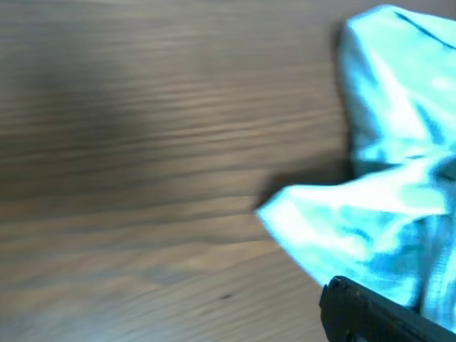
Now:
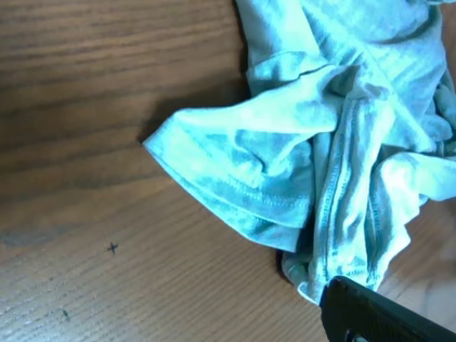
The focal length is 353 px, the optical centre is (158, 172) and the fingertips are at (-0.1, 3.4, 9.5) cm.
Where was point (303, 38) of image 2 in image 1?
[410, 126]
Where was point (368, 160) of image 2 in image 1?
out of view
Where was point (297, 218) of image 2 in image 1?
[404, 295]
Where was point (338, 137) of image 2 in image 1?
[447, 221]
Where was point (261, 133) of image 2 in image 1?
[367, 211]
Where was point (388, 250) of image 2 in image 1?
out of view
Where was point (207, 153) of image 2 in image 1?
[313, 224]
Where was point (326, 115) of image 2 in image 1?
[435, 198]
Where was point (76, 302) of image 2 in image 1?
[192, 339]
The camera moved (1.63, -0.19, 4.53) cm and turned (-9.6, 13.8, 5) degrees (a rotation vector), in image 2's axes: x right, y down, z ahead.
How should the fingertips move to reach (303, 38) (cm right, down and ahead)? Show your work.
In image 1: (410, 126)
Lens distortion: small
Without the rotation = (410, 126) rotated by (9.6, -13.8, -5) degrees = (299, 57)
Disparity in y = 57 - 38 = 19 px
Pixels from centre = 57 - 172 = -115 px
Depth = (focal length × move down - pixels from centre × move ahead) / disparity = (353 × (-0.19) - (-115) × 4.53) / 19 = (-67.07 - (-520.95)) / 19 = 453.88 / 19 = 23.9 cm
Right of the camera ≈ 10.0 cm
Down from the camera ≈ -9.2 cm
Offset = (right, down, depth) - fingertips = (10.0, -9.2, 23.9) - (-0.1, 3.4, 9.5) = (10.1, -12.6, 14.4) cm
Between the fingers? no
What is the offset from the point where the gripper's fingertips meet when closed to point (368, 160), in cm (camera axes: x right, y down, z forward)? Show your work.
In image 1: out of view, so can't triangulate
Depth ≈ 22.0 cm
Right of the camera ≈ 13.3 cm
Down from the camera ≈ -0.8 cm
Offset = (right, down, depth) - fingertips = (13.3, -0.8, 22.0) - (-0.1, 3.4, 9.5) = (13.4, -4.2, 12.5) cm
Between the fingers? no
